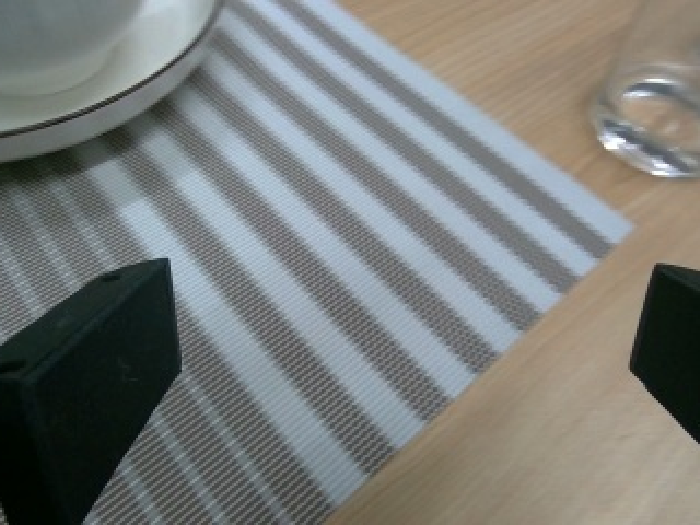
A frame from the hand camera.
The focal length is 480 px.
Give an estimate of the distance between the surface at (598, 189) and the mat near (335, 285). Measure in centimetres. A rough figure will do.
12 cm.
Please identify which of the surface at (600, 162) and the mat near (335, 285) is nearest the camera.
The mat near (335, 285).
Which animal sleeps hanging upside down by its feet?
Bats typically sleep hanging upside down by their feet.
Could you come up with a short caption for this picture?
A robot's-eye view of a table setting, moments before the grab.
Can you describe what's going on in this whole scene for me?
A camera looks down at a light wooden table with a striped placemat on it. Part of a white dish with a dark line around its rim sits at the upper left, and the base of a clear glass is at the upper right. Two dark gripper fingers reach in from the left and right edges.
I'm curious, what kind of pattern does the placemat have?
It has alternating pale and grey-brown stripes with a fine woven texture.
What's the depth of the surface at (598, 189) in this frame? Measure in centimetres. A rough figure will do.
19 cm.
